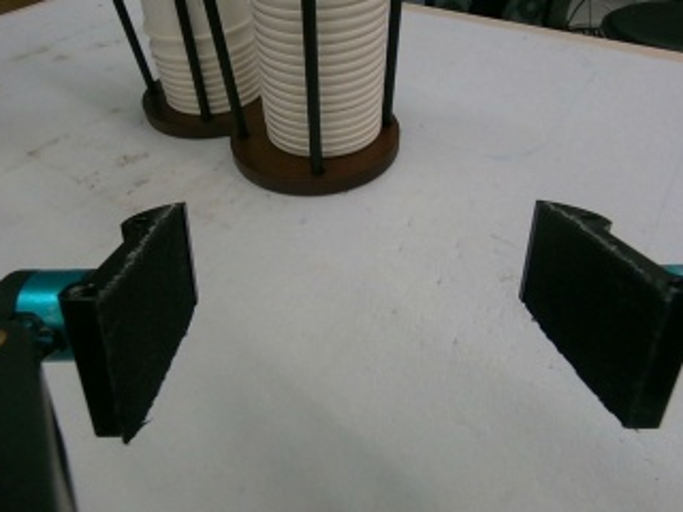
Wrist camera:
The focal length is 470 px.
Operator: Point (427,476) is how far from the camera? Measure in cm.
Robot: About 15.8 centimetres.
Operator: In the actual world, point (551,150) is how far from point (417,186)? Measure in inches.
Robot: About 3.6 inches.
